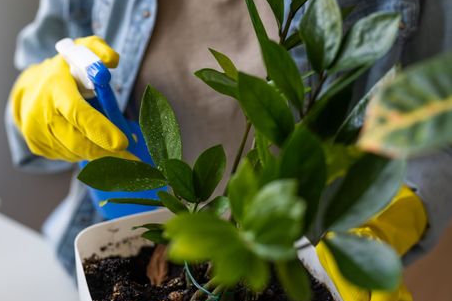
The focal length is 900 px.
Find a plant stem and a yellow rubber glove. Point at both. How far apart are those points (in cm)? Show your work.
Plant stem: at (241, 147), depth: about 67.5 cm
Yellow rubber glove: at (64, 111), depth: about 84.0 cm
Gap in the image plane: about 15.9 cm
Depth gap = 84.0 - 67.5 = 16.5 cm
Straight-line distance = sqrt(gap in the image plane^2 + depth gap^2) = sqrt(15.9^2 + 16.5^2) = 22.9 cm
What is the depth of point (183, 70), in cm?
102.8
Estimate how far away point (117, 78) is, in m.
1.065
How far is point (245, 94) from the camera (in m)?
0.564
